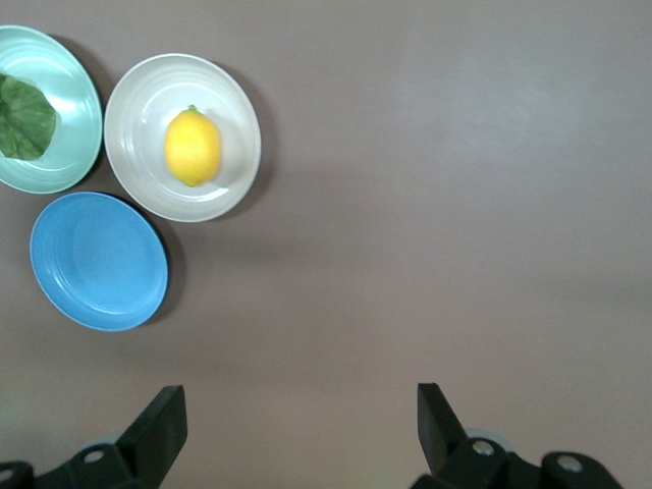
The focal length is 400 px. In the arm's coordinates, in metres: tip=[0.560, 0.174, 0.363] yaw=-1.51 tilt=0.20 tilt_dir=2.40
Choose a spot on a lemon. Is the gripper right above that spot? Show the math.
Lemon: at (192, 147)
Where the gripper would land: (356, 223)
Offset right in the image ≈ -0.181 m
Offset up in the image ≈ 0.097 m
Image right, in the arm's axes = (cos(yaw), sin(yaw)) = (cos(-1.51), sin(-1.51)) = (0.061, -0.998)
Image up, in the arm's axes = (-sin(yaw), cos(yaw)) = (0.998, 0.061)
Move = offset right * image right + offset up * image up = -0.181 * (0.061, -0.998) + 0.097 * (0.998, 0.061) = (0.086, 0.187) m
New position = tip + move = (0.560, 0.174) + (0.086, 0.187) = (0.646, 0.361) m
Distance to move = sqrt(0.086^2 + 0.187^2) = 0.206 m
Lined up (within 0.02 m)? 0.206 >= 0.02, so no
